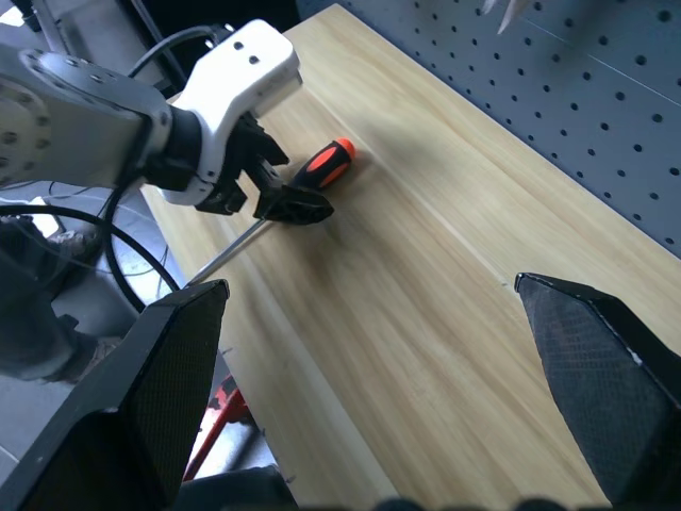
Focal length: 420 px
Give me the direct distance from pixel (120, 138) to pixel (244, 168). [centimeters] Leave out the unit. 8.5
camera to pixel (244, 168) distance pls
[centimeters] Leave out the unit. 28.7
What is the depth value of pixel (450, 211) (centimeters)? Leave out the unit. 32.5
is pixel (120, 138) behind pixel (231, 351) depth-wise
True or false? False.
